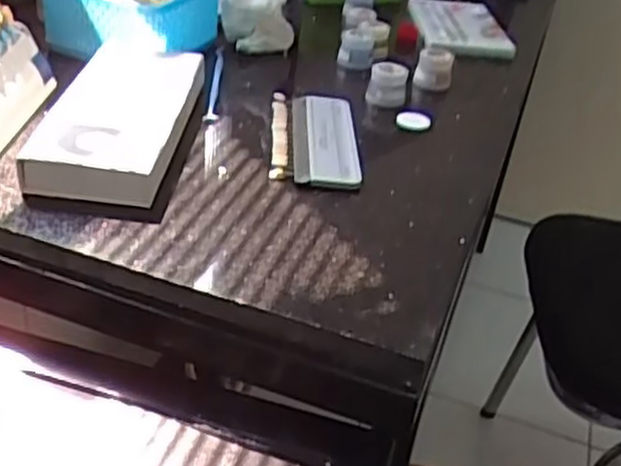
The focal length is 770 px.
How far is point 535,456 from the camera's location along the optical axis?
4.487ft

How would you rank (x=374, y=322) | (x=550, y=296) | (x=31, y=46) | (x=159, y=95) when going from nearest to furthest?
1. (x=374, y=322)
2. (x=31, y=46)
3. (x=159, y=95)
4. (x=550, y=296)

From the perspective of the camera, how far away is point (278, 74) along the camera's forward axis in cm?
76.6

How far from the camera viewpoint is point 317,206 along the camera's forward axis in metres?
0.531

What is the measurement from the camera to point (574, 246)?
3.498 ft

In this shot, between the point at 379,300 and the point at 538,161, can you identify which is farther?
the point at 538,161

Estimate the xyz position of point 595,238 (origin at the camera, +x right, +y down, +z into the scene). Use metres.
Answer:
(0.400, 0.008, 1.095)

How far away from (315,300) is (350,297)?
0.070 feet

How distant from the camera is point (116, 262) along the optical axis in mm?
462

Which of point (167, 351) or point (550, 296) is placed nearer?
point (167, 351)

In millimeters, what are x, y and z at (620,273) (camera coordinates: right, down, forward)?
(409, 54, 1028)

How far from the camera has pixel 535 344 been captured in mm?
1269

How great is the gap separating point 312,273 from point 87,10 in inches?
14.03

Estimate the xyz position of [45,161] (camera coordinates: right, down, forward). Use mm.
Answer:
(-173, -47, 498)

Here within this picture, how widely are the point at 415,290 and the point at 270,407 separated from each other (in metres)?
0.114

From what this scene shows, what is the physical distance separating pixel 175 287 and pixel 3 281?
4.83 inches

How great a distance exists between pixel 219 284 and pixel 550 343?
61.7cm

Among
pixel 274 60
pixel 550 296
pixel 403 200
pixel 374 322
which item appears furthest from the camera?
pixel 550 296

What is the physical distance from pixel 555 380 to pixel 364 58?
453 millimetres

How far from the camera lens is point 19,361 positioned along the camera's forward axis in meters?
0.476

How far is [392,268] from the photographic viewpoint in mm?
480

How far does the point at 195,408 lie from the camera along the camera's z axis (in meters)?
0.457

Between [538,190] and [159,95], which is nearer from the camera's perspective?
[159,95]
